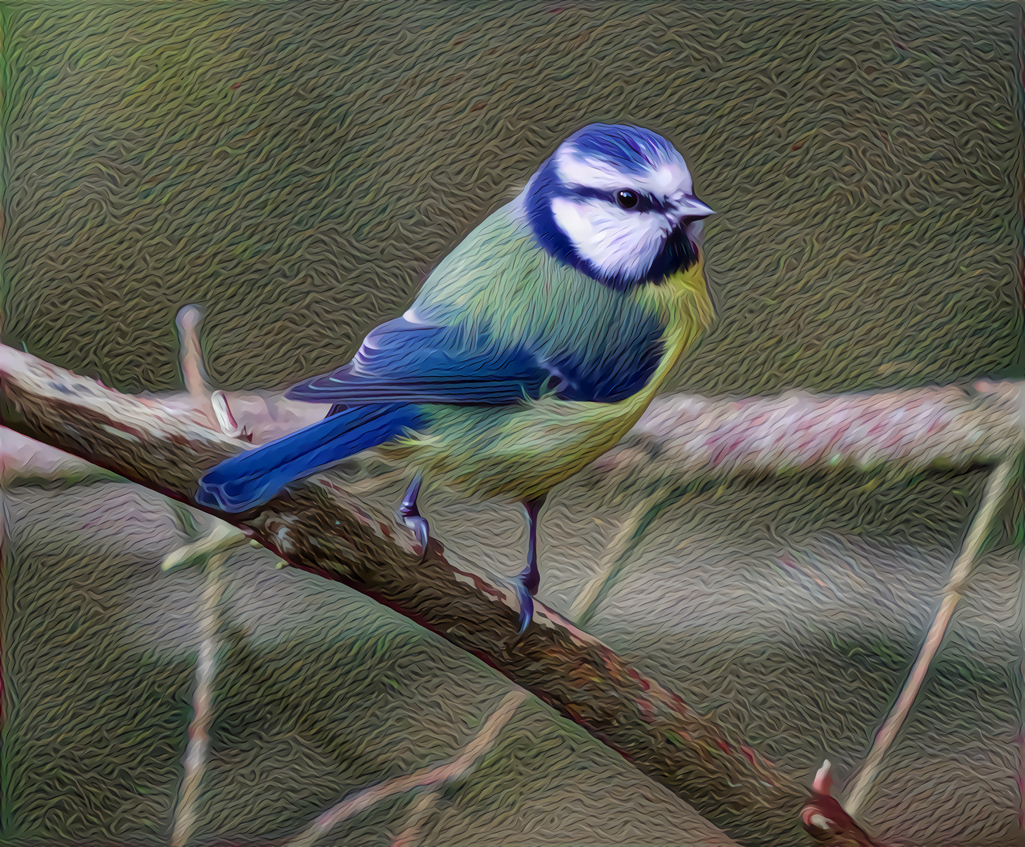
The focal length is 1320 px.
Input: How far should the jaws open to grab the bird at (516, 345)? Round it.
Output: 5cm.
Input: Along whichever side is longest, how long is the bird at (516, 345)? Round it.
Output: 11cm.
